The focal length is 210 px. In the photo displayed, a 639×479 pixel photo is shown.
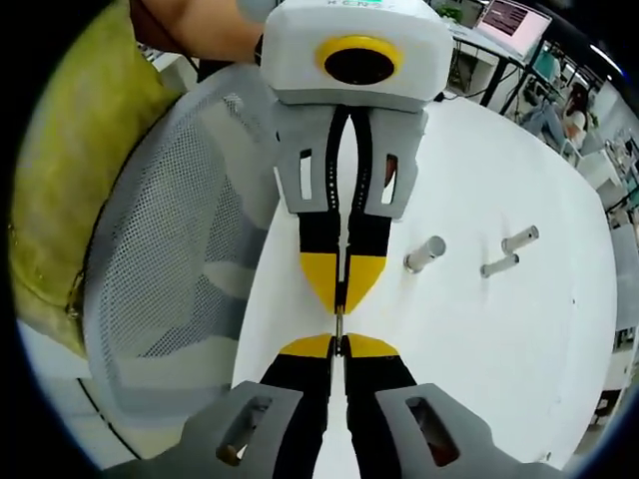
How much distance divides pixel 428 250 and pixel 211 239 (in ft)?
0.74

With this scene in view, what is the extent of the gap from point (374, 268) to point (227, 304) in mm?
209

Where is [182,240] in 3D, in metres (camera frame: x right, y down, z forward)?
(-0.152, -0.001, 0.178)

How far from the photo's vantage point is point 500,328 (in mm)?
197

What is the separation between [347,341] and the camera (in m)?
0.10

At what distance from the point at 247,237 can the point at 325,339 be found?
0.21 metres

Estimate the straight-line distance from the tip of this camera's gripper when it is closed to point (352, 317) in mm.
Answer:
92

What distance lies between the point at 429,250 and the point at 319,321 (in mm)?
132

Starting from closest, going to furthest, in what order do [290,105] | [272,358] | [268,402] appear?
[268,402] < [290,105] < [272,358]

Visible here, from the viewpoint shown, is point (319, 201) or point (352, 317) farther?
point (352, 317)

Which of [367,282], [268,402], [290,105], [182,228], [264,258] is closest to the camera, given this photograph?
[268,402]

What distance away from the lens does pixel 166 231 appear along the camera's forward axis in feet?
0.52

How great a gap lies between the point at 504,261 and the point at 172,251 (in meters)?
0.36

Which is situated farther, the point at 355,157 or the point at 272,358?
the point at 355,157

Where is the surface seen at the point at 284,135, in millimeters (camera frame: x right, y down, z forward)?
(-24, -55, 97)

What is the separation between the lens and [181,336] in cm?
17.0

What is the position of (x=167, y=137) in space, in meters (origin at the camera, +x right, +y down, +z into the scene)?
(-0.162, -0.104, 0.143)

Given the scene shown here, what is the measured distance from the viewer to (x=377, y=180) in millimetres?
104

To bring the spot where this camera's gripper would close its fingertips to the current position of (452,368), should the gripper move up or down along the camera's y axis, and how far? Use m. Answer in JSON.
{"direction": "down", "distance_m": 0.088}

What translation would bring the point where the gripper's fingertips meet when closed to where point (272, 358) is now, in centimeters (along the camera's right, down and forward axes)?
(-6.8, 6.5, 7.3)

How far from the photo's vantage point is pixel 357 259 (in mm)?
117

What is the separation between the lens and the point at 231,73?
170mm

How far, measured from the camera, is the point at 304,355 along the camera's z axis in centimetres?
7.8

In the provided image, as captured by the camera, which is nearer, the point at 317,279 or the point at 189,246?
the point at 317,279

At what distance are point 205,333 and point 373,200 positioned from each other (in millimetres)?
233

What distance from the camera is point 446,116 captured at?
1.087 feet

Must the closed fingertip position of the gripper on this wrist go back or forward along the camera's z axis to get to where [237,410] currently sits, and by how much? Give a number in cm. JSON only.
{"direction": "back", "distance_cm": 8.4}
